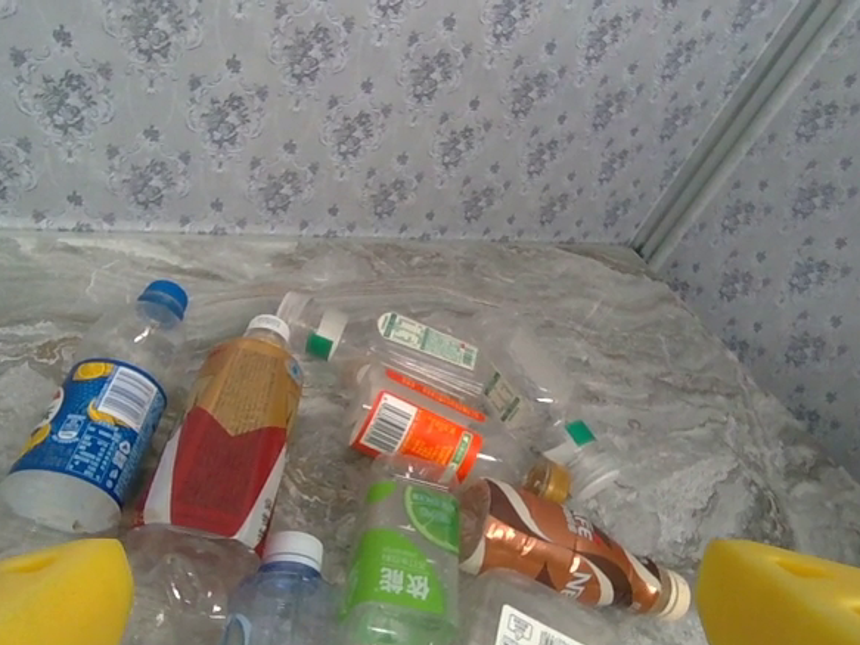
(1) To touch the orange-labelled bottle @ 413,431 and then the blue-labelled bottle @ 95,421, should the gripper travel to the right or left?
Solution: left
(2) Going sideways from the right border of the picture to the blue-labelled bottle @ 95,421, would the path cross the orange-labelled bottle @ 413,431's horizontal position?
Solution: yes
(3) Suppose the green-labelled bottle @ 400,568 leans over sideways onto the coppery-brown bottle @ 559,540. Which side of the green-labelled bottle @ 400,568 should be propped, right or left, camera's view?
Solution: right
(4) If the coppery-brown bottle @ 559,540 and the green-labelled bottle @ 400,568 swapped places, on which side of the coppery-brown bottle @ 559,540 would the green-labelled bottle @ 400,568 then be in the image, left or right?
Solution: right
